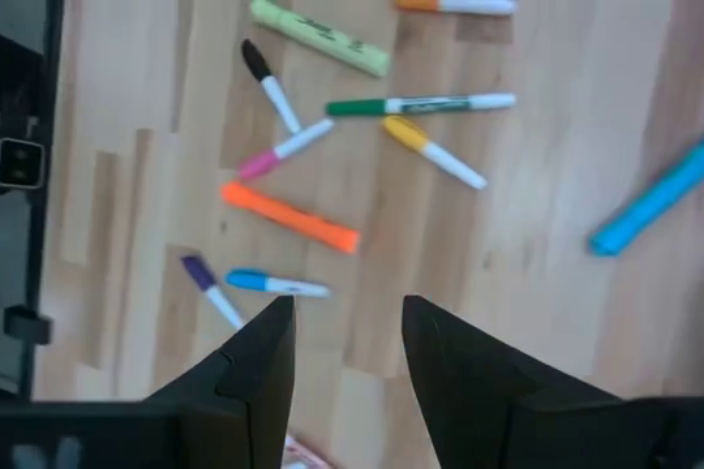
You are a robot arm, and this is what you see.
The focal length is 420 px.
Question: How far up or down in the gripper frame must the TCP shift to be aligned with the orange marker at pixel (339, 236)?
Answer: The up/down offset of the orange marker at pixel (339, 236) from the tool axis, in the end effector's frame, is 6.0 centimetres down.

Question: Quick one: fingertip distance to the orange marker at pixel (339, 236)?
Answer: The orange marker at pixel (339, 236) is located 22.0 centimetres from the end effector's fingertips.

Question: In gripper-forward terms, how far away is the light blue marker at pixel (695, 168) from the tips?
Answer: The axial distance from the jaws to the light blue marker at pixel (695, 168) is 16.3 centimetres.

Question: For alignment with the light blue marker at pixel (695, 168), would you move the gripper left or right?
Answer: From the hand's current position, the light blue marker at pixel (695, 168) is to the right.

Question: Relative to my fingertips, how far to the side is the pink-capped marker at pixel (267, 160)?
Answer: The left/right displacement of the pink-capped marker at pixel (267, 160) relative to the tool tip is 4.4 centimetres to the left.

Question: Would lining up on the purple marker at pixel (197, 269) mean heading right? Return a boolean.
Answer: false

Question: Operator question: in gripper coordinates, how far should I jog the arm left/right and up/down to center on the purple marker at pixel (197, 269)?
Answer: To line the gripper up with the purple marker at pixel (197, 269) in its own frame, it should move 10.7 centimetres to the left and 10.0 centimetres down.

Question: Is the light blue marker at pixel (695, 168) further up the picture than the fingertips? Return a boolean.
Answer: True.

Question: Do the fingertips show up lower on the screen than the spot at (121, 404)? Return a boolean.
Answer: False.

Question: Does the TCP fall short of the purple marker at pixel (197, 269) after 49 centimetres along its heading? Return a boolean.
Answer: false

